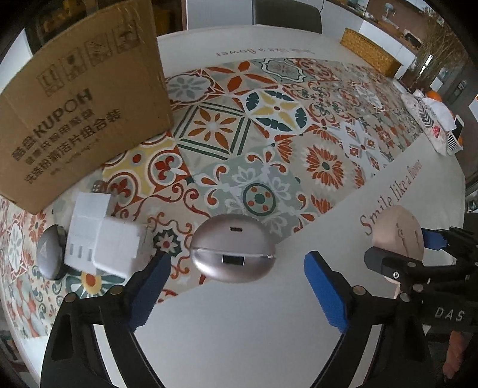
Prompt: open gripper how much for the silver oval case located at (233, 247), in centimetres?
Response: It measures about 6.1 cm.

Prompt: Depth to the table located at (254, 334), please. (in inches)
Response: Roughly 4.9 in.

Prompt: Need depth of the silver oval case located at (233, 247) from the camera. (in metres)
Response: The silver oval case located at (233, 247) sits about 0.120 m away.

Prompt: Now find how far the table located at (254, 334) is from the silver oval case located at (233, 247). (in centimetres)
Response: Around 8.0 cm, point to point.

